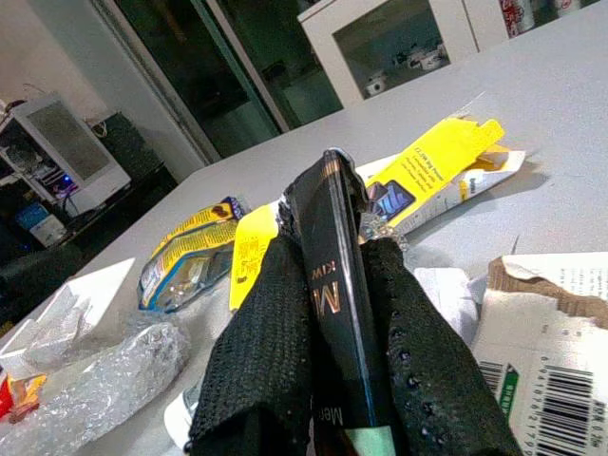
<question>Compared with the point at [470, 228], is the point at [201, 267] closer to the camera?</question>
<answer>nope</answer>
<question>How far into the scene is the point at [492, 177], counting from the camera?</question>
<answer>Depth: 23.9 centimetres.</answer>
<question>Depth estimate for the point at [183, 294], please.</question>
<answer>Depth: 36.1 centimetres.</answer>
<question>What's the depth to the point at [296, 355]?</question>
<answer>6.0 centimetres from the camera.</answer>
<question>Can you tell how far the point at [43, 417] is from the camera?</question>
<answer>It's 23.0 centimetres away.</answer>
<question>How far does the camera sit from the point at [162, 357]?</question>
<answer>It's roughly 26.3 centimetres from the lens.</answer>
